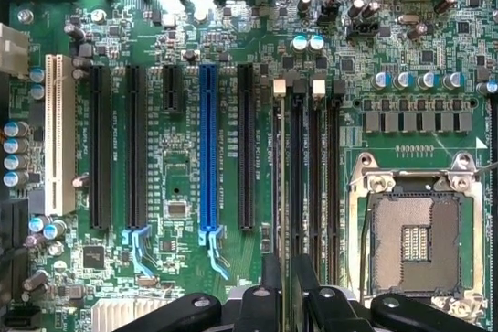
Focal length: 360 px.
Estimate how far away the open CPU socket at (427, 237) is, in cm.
20.6
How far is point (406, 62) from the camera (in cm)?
20.4
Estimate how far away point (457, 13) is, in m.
0.205
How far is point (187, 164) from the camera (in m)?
0.204
